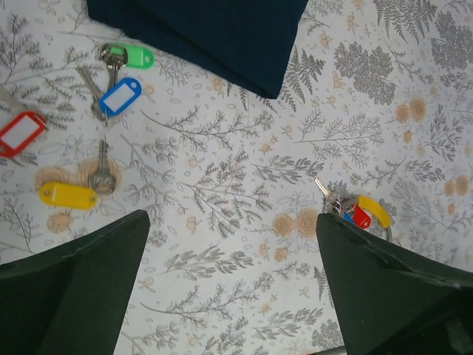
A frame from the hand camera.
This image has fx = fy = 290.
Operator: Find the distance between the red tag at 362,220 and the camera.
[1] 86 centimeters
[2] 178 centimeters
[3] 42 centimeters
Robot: 3
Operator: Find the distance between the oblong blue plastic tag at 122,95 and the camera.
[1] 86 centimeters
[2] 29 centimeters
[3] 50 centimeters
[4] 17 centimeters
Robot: 2
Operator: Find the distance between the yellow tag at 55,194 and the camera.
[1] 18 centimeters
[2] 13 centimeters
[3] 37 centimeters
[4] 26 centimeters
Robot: 4
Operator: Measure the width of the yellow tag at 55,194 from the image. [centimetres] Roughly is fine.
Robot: 2 centimeters
